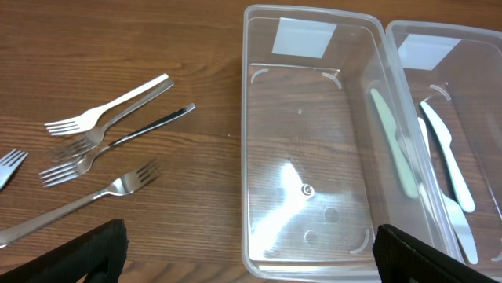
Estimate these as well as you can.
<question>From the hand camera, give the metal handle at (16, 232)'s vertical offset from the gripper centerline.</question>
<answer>Down by 13.5 centimetres</answer>
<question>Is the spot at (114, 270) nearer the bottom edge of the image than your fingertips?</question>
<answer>Yes</answer>
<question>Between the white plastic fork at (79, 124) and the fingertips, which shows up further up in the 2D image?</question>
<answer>The white plastic fork at (79, 124)</answer>
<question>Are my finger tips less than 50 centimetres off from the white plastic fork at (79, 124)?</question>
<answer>Yes</answer>
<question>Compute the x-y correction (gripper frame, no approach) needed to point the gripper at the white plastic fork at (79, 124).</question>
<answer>Left by 22.6 centimetres, then down by 5.3 centimetres</answer>
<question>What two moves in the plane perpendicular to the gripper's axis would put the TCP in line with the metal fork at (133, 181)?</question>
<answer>Left by 14.3 centimetres, then down by 10.6 centimetres</answer>
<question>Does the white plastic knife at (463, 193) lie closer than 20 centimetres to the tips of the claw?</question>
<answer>No</answer>
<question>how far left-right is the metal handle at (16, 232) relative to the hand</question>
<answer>Left by 25.4 centimetres</answer>
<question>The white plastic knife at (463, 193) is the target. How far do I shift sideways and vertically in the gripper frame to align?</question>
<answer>Right by 28.6 centimetres, then down by 14.0 centimetres</answer>
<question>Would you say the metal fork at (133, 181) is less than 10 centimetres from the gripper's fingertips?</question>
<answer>No</answer>
